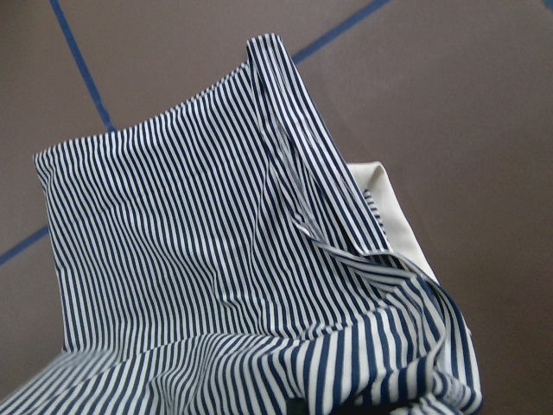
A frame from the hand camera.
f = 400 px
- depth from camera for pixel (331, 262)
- 31.6cm
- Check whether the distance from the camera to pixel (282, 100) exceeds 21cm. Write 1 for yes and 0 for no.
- 1
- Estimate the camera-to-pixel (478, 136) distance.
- 32.1cm
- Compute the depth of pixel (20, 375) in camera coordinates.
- 39.9cm
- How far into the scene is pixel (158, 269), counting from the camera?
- 36.6cm
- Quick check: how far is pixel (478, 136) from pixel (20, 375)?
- 48.3cm
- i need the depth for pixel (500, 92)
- 32.2cm
